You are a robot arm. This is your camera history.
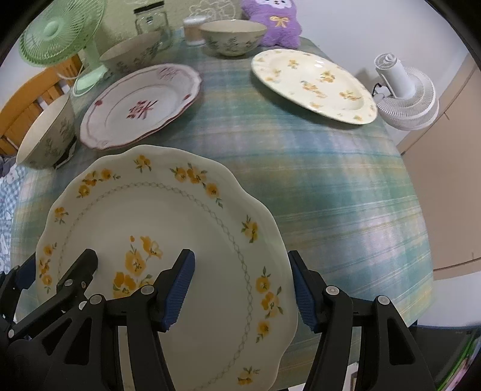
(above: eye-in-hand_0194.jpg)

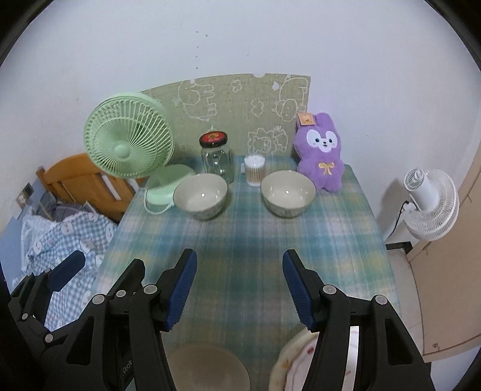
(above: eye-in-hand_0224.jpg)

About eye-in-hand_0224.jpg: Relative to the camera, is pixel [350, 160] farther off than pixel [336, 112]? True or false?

true

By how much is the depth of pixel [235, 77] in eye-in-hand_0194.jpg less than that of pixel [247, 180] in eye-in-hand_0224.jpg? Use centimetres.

26.9

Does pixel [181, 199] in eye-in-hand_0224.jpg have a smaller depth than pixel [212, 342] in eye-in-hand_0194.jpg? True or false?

false

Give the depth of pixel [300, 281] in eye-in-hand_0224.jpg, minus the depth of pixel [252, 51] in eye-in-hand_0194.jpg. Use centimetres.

-20.4

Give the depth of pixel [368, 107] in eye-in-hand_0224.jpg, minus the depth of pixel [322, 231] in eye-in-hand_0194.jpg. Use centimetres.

24.0

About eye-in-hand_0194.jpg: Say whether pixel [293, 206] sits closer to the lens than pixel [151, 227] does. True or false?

false

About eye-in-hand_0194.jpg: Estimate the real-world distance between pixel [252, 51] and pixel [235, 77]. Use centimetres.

13.2

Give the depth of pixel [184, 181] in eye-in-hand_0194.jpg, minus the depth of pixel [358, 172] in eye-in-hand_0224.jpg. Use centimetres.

-45.8

